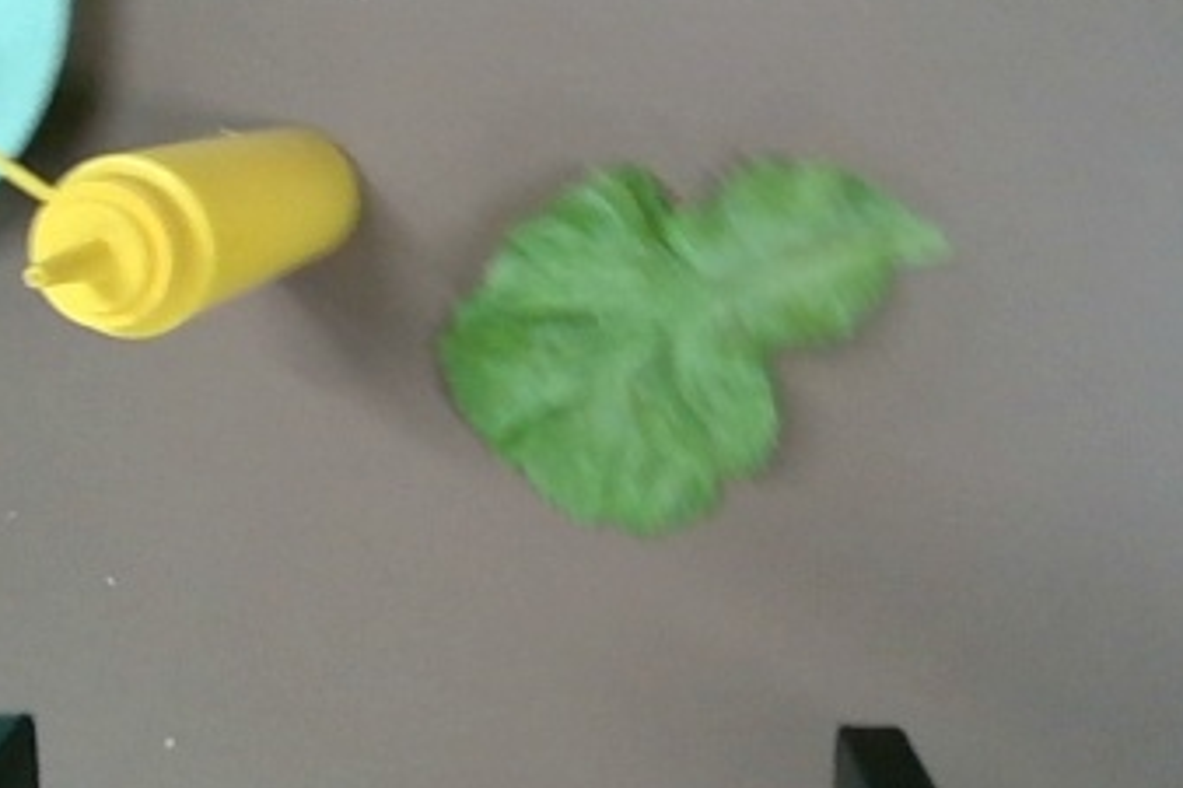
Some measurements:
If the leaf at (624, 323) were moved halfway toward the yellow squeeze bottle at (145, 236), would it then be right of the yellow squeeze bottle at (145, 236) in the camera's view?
yes
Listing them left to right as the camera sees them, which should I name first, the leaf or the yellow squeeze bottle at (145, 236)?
the yellow squeeze bottle
